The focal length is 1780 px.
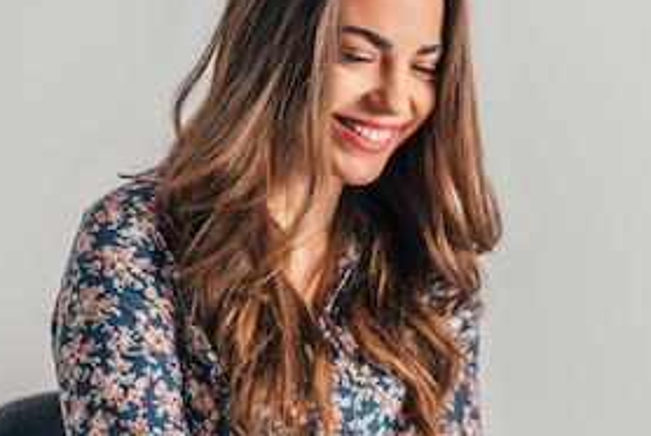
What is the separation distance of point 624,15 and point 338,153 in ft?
4.37

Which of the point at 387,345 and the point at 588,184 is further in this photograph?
the point at 588,184

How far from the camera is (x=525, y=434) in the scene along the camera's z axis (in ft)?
10.6

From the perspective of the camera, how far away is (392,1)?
6.87ft

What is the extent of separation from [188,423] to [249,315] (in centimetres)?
14

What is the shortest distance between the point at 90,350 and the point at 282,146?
39 centimetres

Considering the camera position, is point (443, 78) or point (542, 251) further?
point (542, 251)

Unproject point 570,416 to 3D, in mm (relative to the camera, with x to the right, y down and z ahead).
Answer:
(449, 363, 3245)

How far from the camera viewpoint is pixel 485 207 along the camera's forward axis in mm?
2219

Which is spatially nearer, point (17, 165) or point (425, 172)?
point (425, 172)

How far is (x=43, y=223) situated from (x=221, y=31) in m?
0.86

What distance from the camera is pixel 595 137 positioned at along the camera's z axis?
10.7ft

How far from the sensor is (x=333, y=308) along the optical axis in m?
2.17

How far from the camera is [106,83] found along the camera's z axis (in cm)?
299

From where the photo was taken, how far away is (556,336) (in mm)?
3237

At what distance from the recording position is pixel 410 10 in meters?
2.10

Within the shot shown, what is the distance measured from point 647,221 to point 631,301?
152 mm

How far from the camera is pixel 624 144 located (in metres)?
3.28

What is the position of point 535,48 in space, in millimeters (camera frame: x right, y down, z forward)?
(380, -308, 3232)

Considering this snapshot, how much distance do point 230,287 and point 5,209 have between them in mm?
1011

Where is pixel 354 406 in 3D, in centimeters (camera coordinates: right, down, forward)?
(3, 22, 208)
